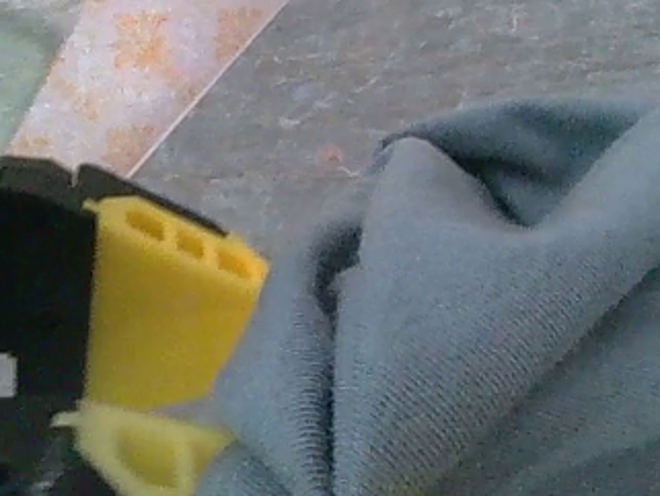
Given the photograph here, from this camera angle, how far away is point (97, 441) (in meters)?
0.119

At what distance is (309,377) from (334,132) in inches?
16.82

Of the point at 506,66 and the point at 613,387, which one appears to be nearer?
the point at 613,387

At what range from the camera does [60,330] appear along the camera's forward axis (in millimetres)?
179

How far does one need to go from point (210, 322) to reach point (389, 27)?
0.404 metres

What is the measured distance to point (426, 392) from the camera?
0.297ft

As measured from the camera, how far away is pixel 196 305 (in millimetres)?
185

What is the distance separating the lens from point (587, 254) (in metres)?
0.106

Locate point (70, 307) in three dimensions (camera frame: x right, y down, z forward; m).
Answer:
(-0.056, 0.013, 0.177)

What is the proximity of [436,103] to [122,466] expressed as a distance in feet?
1.277

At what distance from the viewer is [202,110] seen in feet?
2.029

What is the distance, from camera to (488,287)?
0.099 m

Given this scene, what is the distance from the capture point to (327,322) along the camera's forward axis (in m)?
0.105

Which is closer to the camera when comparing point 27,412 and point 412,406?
point 412,406

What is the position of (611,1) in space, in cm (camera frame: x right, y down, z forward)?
(16.0, -14.0, 44.7)

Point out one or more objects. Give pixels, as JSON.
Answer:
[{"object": "t-shirt", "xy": [593, 352]}]

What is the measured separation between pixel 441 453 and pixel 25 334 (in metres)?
0.118
